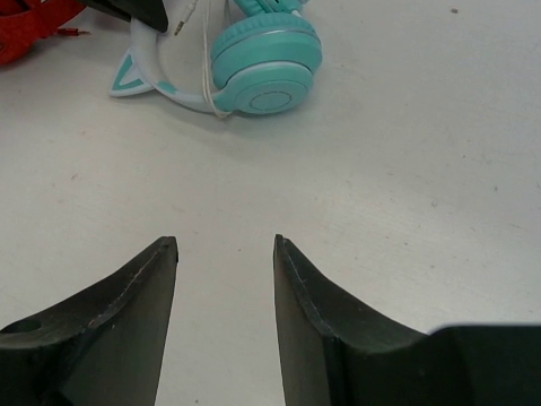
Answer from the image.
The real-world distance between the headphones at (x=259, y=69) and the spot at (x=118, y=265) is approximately 18.5cm.
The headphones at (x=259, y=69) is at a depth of 32.4cm.
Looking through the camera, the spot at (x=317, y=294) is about 9.8cm away.
